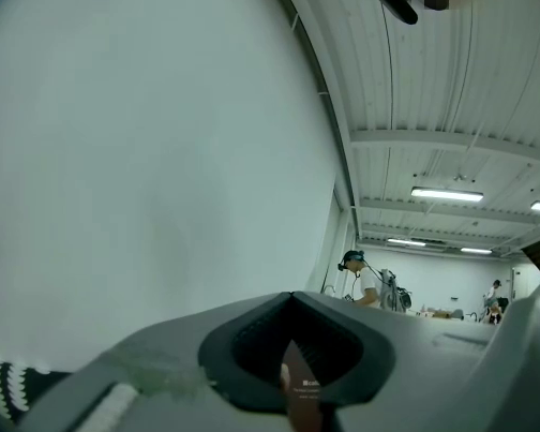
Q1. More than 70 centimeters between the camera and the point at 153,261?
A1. no

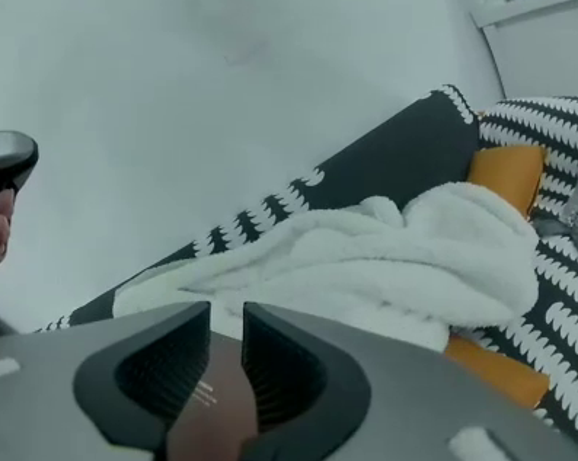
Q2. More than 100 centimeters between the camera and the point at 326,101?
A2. no

